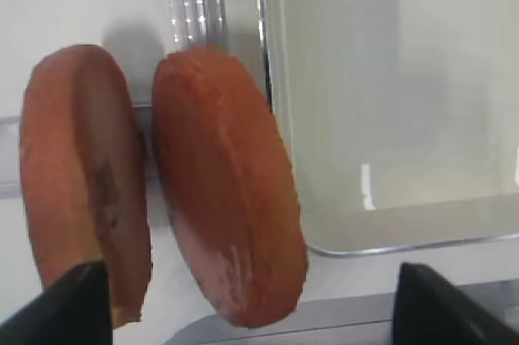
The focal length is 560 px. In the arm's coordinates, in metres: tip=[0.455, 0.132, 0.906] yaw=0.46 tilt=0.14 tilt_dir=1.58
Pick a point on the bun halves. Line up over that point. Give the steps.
Bun halves: pixel (226, 188)
Where the gripper would land: (243, 225)
Offset right in the picture ≈ -0.005 m
Offset up in the picture ≈ 0.008 m
Picture right, in the arm's axes = (cos(yaw), sin(yaw)) = (cos(0.46), sin(0.46)) = (0.896, 0.444)
Picture up, in the arm's axes = (-sin(yaw), cos(yaw)) = (-0.444, 0.896)
Move = offset right × picture right + offset up × picture up = -0.005 × (0.896, 0.444) + 0.008 × (-0.444, 0.896) = (-0.008, 0.005) m
Target = tip + move = (0.455, 0.132) + (-0.008, 0.005) = (0.447, 0.137) m
Distance to move = √((-0.008)² + 0.005²) = 0.009 m
Lined up already (within 0.02 m)? 0.009 < 0.02, so yes
